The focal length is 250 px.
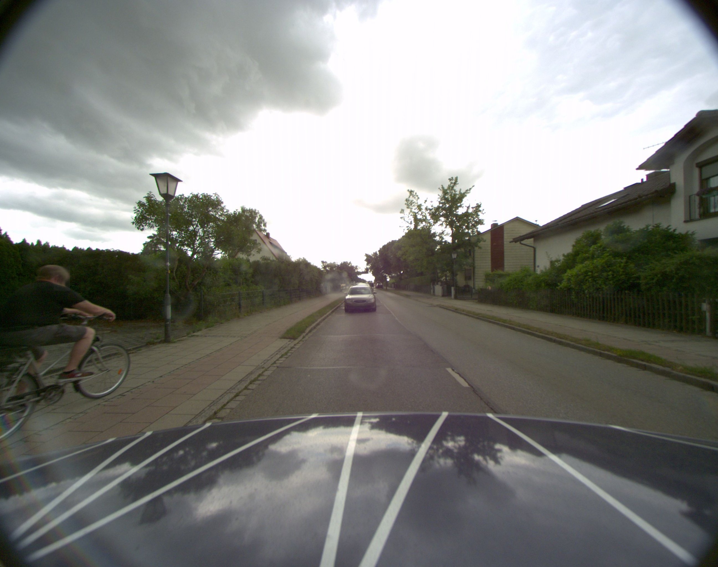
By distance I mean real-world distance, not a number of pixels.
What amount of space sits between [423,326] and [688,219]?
10.6 m

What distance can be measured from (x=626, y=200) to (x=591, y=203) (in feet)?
24.2

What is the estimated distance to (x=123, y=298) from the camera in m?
9.06

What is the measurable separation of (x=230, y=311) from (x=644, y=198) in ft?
57.3

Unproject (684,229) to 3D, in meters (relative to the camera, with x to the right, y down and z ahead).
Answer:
(12.06, -2.10, 9.37)

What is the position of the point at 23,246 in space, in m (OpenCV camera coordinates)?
(-11.66, -1.37, 8.73)

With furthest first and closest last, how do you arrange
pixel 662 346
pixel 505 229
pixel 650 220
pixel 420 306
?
1. pixel 505 229
2. pixel 420 306
3. pixel 650 220
4. pixel 662 346

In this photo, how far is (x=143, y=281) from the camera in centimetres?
933

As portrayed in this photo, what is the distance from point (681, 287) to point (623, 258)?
2863 mm

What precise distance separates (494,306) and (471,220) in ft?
47.9

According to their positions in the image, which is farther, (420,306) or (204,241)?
(420,306)

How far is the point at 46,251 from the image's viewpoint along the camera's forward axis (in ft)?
30.8

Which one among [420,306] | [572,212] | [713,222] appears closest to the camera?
[713,222]

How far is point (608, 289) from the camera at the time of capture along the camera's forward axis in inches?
324

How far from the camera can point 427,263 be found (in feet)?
89.3

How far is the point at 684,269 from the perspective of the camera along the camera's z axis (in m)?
6.47

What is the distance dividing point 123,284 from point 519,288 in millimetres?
17129

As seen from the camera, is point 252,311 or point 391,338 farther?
point 252,311

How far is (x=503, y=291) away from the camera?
14387 mm

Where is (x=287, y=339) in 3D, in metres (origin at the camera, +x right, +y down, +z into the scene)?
(-2.10, 1.55, 7.30)

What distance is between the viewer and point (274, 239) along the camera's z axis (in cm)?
4464

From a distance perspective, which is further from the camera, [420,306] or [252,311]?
[420,306]

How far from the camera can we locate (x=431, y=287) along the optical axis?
30.2 meters
